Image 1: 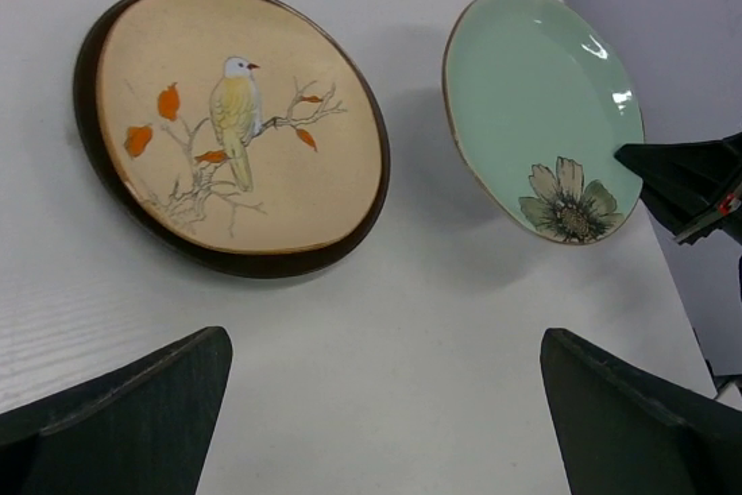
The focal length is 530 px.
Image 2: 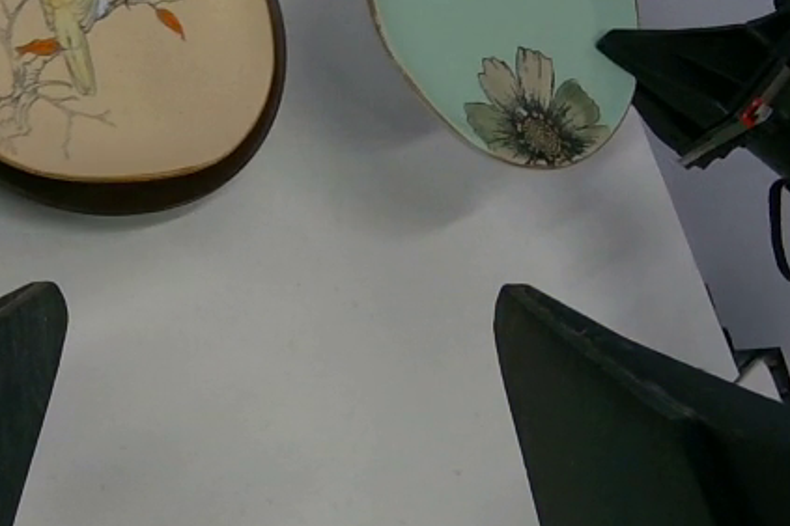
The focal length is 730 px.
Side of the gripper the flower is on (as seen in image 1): right
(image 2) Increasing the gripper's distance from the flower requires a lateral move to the left.
